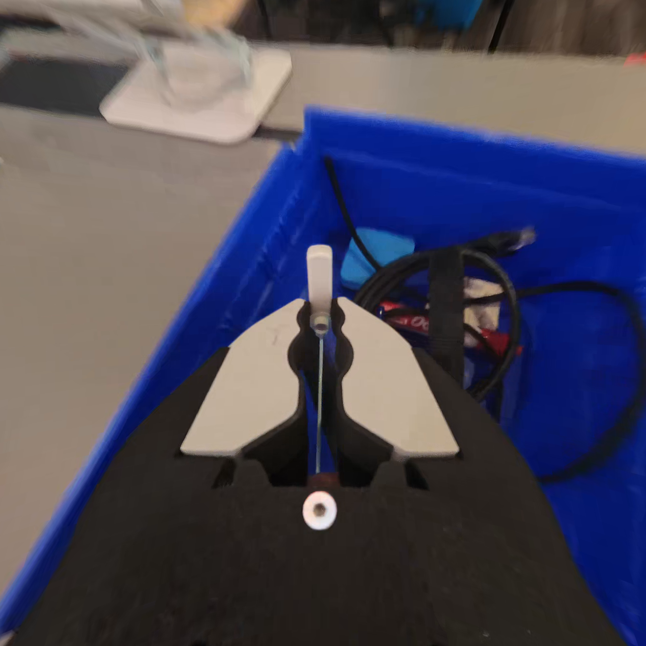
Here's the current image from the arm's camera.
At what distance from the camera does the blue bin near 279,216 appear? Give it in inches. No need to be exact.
I'd estimate 7 in.
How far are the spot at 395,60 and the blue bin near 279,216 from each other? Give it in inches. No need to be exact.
Just about 13 in.
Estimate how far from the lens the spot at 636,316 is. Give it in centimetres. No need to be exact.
Around 13 cm.
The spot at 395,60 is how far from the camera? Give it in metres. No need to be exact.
I'd say 0.34 m.
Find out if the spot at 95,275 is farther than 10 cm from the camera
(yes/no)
Yes.
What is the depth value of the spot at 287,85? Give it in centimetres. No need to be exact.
The camera is 34 cm from the spot at 287,85.
